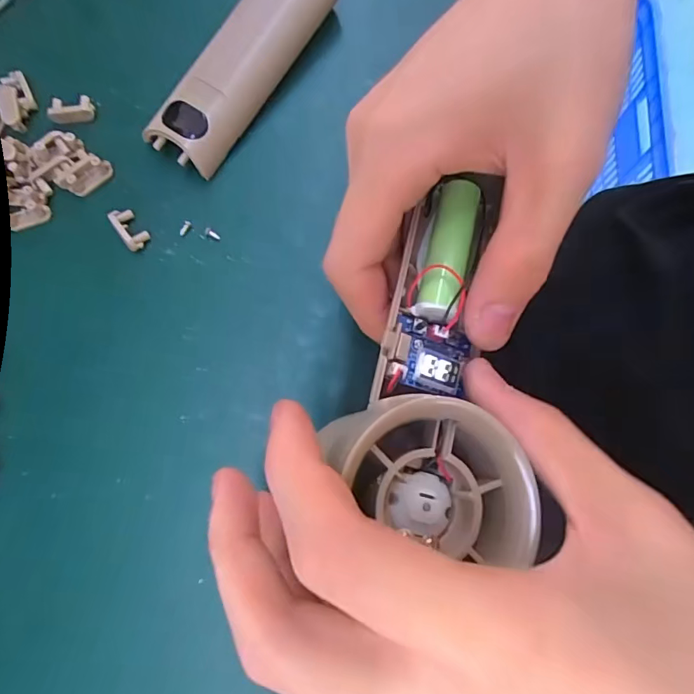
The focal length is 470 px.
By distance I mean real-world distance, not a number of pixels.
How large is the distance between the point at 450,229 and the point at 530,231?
32 millimetres

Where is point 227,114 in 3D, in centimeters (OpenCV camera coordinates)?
(-5.0, -9.7, 19.8)

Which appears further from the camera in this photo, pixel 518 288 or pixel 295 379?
pixel 295 379

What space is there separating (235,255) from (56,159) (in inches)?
3.38

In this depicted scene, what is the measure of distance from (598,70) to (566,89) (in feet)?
0.04

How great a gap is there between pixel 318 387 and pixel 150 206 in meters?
0.10

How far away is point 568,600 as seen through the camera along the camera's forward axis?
0.10m

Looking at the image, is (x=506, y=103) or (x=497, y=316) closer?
(x=506, y=103)

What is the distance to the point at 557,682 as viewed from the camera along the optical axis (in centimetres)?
8.8

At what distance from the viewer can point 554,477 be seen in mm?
127

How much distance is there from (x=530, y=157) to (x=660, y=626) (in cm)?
11.9

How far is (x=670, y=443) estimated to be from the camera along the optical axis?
272 mm

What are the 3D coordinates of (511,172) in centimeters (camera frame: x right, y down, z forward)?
(4.8, -5.0, 13.7)

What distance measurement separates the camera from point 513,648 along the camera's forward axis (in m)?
0.09

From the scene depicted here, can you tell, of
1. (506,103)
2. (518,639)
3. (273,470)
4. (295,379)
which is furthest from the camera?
(295,379)

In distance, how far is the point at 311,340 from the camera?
192mm

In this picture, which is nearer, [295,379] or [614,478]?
[614,478]

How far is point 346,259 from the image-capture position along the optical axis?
15.0cm

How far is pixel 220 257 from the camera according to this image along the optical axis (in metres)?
0.20

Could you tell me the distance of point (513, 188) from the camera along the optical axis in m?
0.14

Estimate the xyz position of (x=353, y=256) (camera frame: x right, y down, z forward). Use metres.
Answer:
(0.002, -0.029, 0.150)

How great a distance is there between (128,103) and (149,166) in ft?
0.11

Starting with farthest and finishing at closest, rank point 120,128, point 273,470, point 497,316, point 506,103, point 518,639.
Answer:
1. point 120,128
2. point 497,316
3. point 506,103
4. point 273,470
5. point 518,639
